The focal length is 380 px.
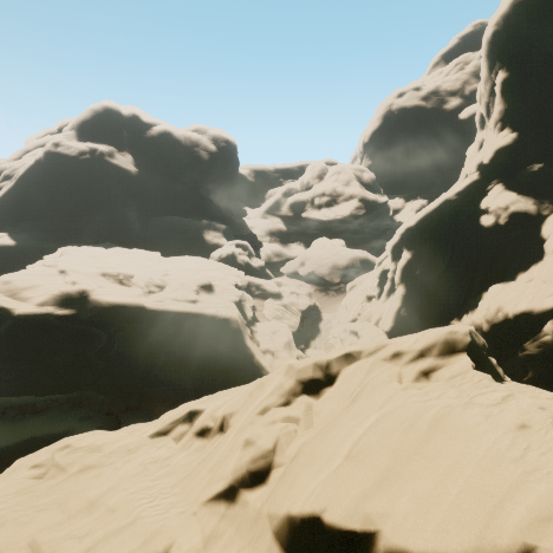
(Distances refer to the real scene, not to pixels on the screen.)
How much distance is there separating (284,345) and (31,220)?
49.8 m

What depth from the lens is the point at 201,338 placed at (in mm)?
37400

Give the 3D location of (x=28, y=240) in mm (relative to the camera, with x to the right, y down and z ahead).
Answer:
(-35653, -4887, 60040)

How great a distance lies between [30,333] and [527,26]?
167 feet

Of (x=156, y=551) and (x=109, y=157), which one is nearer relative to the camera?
(x=156, y=551)

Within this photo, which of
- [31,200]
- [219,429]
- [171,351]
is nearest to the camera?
[219,429]

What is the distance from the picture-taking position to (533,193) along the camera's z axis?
30.8 metres

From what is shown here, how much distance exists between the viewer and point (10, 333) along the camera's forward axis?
114 ft

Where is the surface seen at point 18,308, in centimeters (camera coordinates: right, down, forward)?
(-2118, 290, 3382)

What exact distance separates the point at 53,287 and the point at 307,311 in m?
32.6

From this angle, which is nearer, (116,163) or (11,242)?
(11,242)

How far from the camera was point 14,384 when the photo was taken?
37166mm

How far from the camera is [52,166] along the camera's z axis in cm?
6849

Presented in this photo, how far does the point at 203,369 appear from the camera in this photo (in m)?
36.1

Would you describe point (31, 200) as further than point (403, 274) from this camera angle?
Yes

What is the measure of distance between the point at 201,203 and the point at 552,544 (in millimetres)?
82645

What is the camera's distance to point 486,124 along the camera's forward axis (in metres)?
40.9

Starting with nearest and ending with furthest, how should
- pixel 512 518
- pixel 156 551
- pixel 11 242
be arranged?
1. pixel 512 518
2. pixel 156 551
3. pixel 11 242

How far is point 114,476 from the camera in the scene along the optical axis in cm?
1159

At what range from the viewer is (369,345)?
38.9 feet

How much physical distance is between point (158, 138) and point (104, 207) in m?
24.2

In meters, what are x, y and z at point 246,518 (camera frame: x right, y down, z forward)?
(-0.70, 5.84, 8.82)

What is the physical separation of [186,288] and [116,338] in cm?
874
